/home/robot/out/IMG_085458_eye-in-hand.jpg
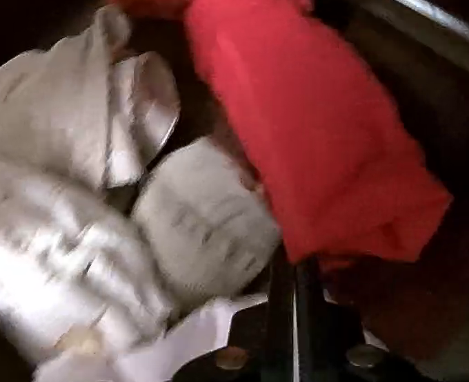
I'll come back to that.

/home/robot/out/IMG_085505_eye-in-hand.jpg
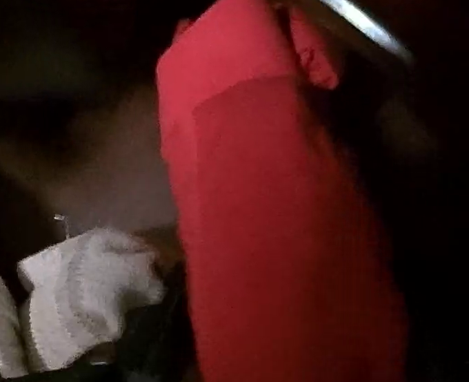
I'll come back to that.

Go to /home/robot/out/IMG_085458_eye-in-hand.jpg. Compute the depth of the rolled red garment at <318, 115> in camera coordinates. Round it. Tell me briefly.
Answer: Approximately 5 inches.
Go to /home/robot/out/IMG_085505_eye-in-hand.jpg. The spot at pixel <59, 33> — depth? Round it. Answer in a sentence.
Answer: The camera is 6 inches from the spot at pixel <59, 33>.
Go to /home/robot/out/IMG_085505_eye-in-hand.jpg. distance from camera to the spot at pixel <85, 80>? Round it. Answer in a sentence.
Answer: The depth is 6 inches.
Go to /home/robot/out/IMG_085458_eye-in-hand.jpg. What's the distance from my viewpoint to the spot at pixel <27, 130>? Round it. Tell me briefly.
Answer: 6 inches, roughly.
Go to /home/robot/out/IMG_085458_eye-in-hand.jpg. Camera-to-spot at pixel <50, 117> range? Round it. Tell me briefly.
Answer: Looks like 6 inches.
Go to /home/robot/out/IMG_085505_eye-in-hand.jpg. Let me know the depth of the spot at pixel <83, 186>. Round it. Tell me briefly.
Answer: About 5 inches from the camera.
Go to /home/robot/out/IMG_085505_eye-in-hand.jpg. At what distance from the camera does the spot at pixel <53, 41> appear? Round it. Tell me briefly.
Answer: 6 inches.
